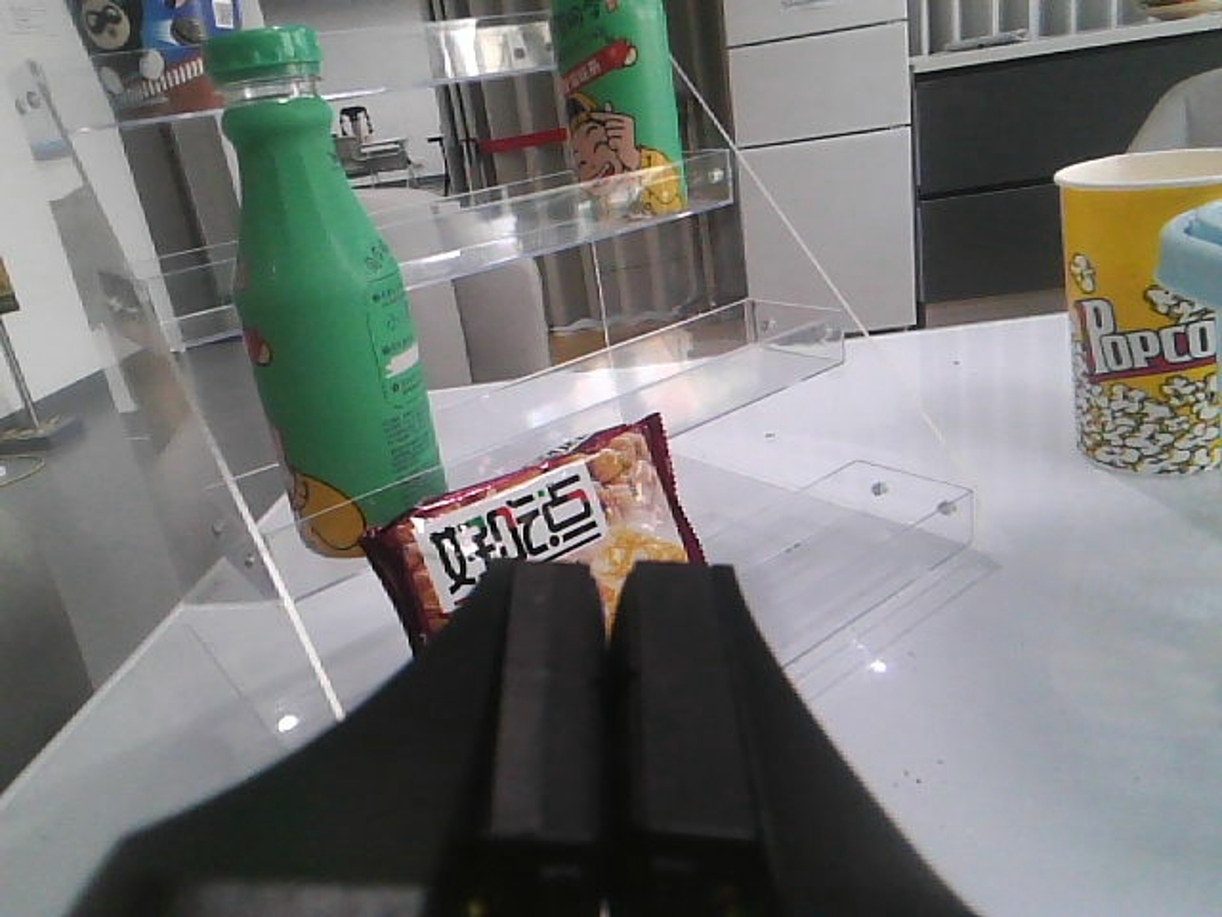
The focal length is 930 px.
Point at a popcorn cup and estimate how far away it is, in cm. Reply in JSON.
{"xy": [1142, 339], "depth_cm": 53.5}
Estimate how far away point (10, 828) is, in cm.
41.6
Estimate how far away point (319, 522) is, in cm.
38.0
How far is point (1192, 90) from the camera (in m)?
1.504
